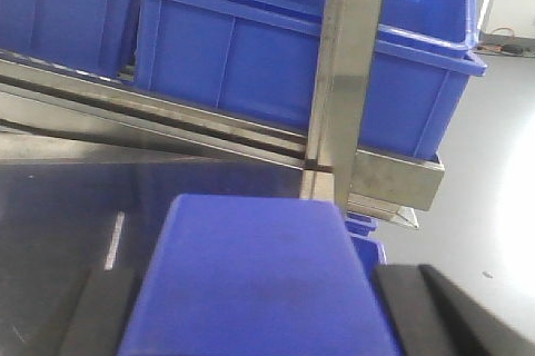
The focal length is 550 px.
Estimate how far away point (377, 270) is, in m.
0.105
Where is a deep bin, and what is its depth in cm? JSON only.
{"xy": [238, 58], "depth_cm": 76.2}
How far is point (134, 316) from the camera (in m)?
0.086
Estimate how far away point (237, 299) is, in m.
0.088
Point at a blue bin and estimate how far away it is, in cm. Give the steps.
Location: (258, 338)
Opposite edges: (131, 317), (385, 317)
Size in pixels = 385 − 131 = 254 px
Actual size ≈ 3.9 cm
Distance = focal length × actual size / size in pixels = 550 × 3.9 / 254 = 8.4 cm
